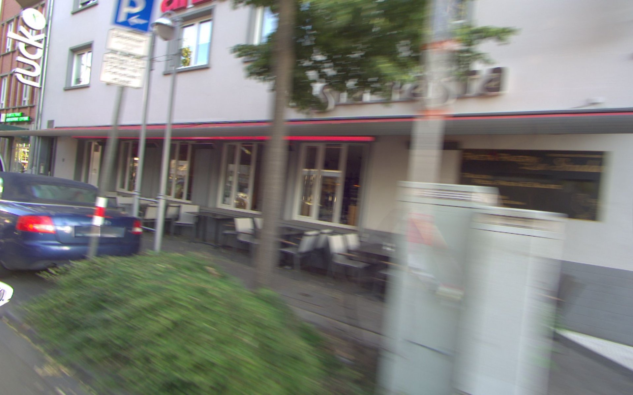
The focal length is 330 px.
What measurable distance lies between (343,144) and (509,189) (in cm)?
330

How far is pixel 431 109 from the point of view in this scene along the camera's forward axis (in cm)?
173

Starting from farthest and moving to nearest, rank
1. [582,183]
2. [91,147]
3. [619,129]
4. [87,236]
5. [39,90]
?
[39,90] → [91,147] → [582,183] → [87,236] → [619,129]

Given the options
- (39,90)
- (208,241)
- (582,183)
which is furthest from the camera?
(39,90)

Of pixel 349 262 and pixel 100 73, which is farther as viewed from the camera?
pixel 349 262

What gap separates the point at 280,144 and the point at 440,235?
1.89m

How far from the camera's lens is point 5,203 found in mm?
4412

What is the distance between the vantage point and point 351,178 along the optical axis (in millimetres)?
14295

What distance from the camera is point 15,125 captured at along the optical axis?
51.8 feet

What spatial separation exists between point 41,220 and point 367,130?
14.2ft

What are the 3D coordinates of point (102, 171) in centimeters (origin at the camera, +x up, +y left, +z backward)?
(121, 769, -1163)

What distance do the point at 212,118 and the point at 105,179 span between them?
18.1 feet

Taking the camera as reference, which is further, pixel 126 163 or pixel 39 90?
pixel 39 90

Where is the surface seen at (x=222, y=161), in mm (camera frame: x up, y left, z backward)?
(1170, 2603, -8864)

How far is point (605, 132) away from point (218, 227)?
7.25 m

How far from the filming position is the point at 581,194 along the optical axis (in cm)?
481

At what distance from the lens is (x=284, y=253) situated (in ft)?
20.1

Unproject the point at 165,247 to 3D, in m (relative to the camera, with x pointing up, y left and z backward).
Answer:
(-0.91, 3.50, -7.45)

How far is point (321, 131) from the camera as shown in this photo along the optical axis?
15.9ft

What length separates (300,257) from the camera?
7197 mm

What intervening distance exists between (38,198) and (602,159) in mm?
7972

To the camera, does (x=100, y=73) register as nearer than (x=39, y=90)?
Yes

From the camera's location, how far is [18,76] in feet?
45.2
